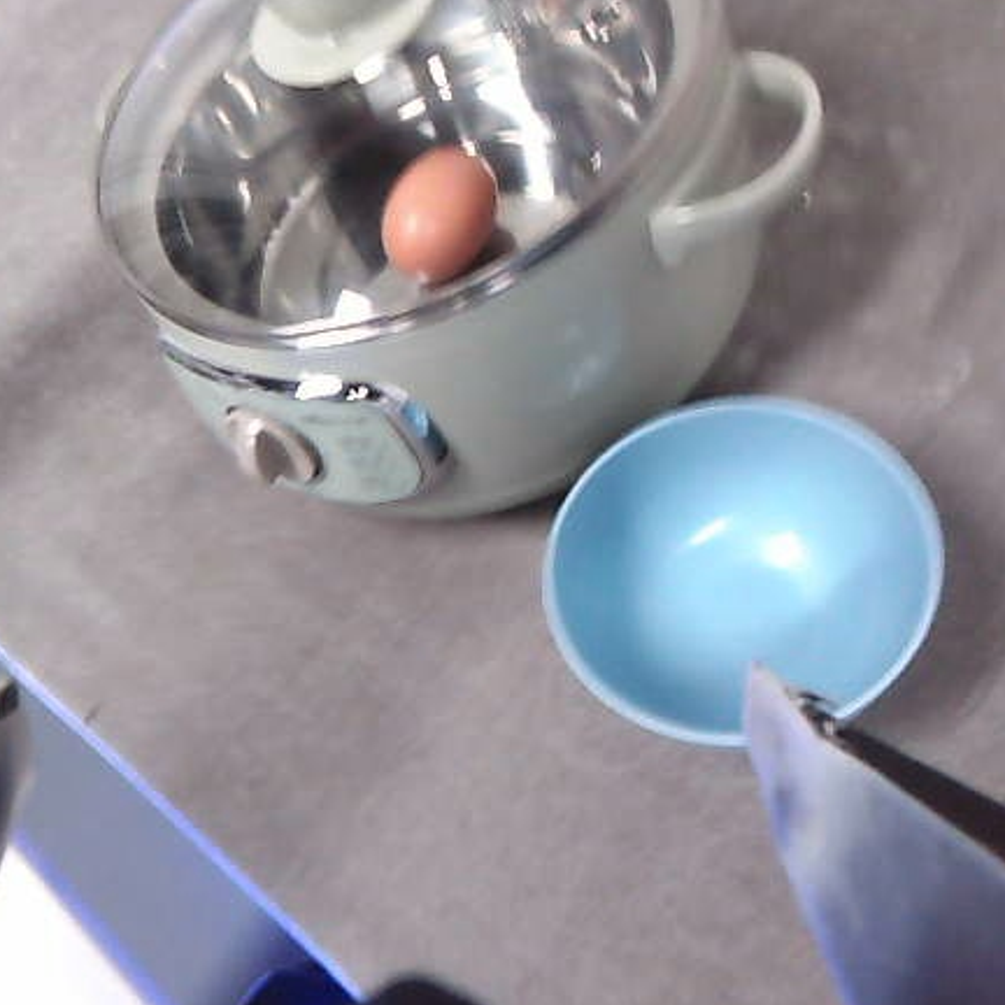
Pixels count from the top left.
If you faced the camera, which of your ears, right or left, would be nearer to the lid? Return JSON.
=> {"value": "right"}
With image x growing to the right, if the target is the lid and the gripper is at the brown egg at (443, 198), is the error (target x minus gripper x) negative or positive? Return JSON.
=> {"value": "negative"}
